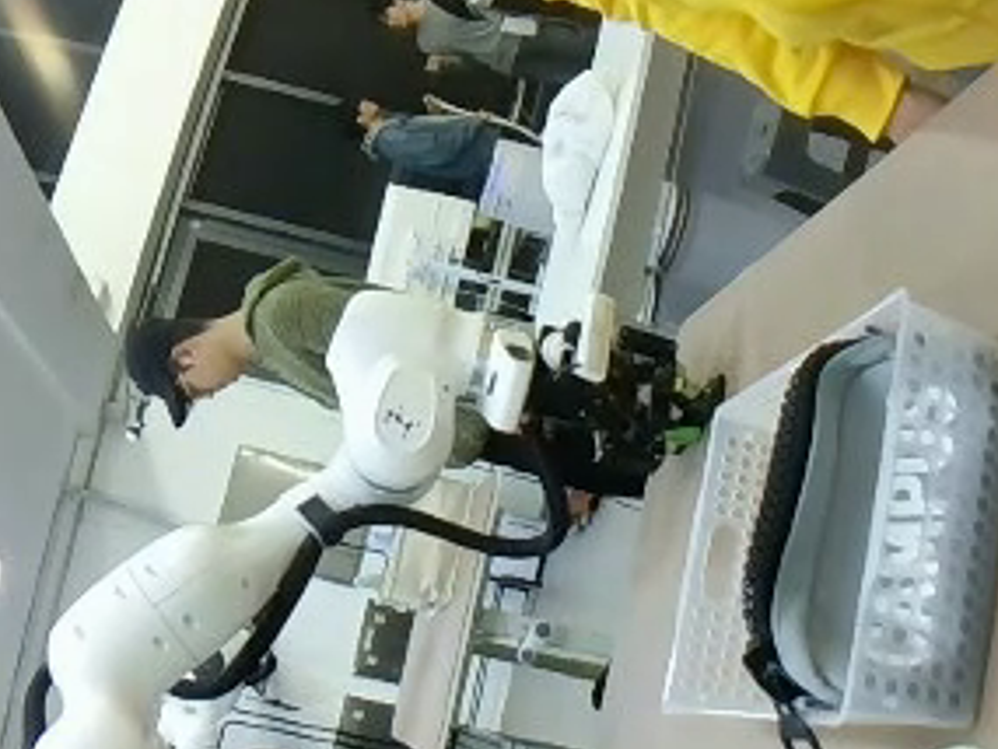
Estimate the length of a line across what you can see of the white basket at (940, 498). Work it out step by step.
Physical size ≈ 20.9 cm
Opposite edges: (813, 729), (867, 312)
Size in the image = √((867 − 813)² + (729 − 312)²) = 420 px
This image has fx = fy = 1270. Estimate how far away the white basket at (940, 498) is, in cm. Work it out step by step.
Distance = focal length × physical size / size in the image = 1270 × 20.9 / 420 = 63.2 cm
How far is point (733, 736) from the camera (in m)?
0.89
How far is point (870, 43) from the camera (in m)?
0.81
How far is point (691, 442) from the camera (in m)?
1.17
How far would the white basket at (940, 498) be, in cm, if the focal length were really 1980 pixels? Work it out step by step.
Distance = focal length × physical size / size in the image = 1980 × 20.9 / 420 = 98.5 cm
